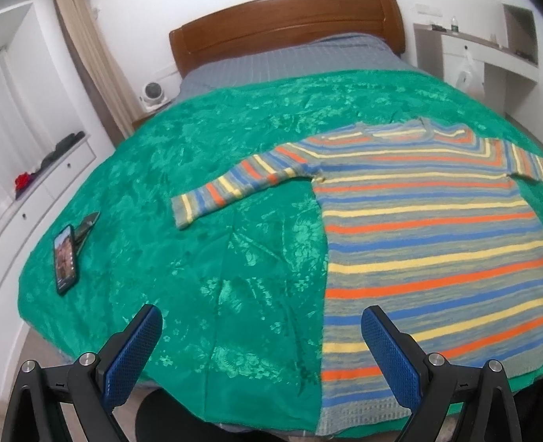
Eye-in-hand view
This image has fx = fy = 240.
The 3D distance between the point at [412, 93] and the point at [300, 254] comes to 29 in.
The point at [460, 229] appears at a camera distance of 10 in.
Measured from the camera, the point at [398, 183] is 13 in away.
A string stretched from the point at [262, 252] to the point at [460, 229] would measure 10 in.
